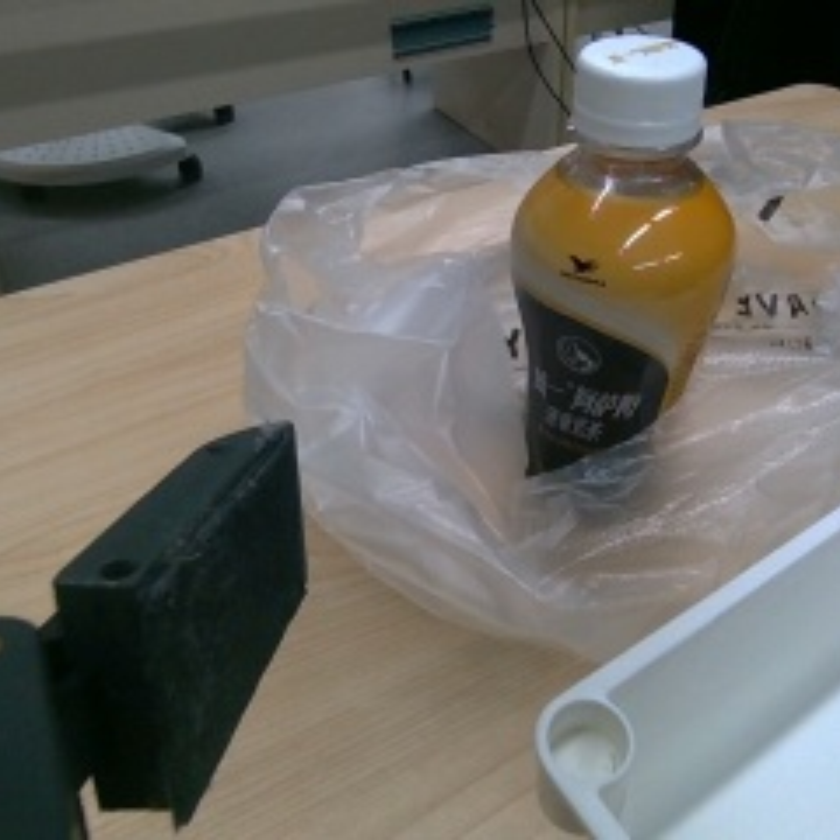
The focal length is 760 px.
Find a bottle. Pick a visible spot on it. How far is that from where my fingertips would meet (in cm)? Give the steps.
Where the fingertips would meet: pixel (576, 470), depth ≈ 11.4 cm
Bottle: pixel (617, 246), depth ≈ 17.9 cm
Forward = object depth - fingertip depth = 17.9 - 11.4 = 6.5 cm
Right of the fingertips ≈ 1.5 cm
Down from the fingertips ≈ -4.8 cm
Straight-line distance = √(forward² + right² + down²) = √(6.5² + 1.5² + (-4.8)²) = 8.2 cm
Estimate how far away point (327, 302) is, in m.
0.244
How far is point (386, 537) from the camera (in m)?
0.184
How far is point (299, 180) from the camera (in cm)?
175.3
